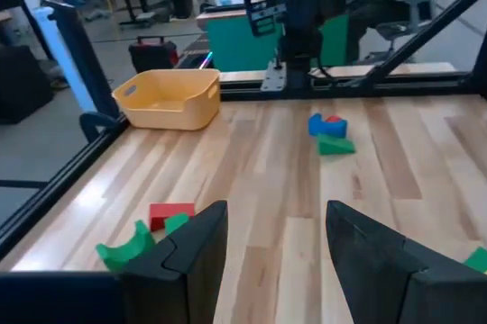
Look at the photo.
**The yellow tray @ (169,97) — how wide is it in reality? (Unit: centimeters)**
21.2 cm

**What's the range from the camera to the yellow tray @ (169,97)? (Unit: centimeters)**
69.4 cm

